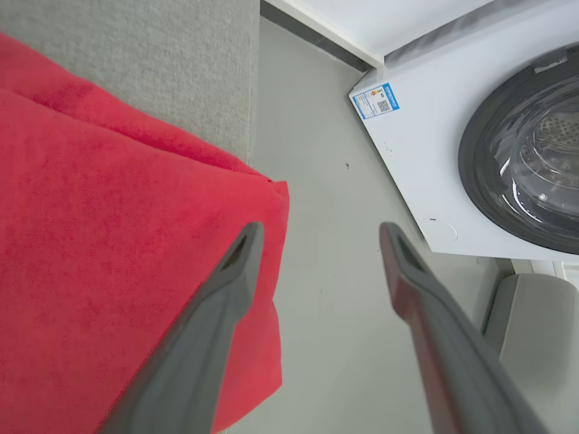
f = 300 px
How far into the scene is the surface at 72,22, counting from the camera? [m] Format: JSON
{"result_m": 0.130}
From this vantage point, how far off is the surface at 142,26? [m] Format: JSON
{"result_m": 0.150}
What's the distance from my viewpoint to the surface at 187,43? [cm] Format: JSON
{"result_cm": 16.8}
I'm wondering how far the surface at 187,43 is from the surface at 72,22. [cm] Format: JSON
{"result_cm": 5.4}
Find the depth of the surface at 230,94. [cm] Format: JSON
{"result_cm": 19.0}
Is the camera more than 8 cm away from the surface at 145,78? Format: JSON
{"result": true}
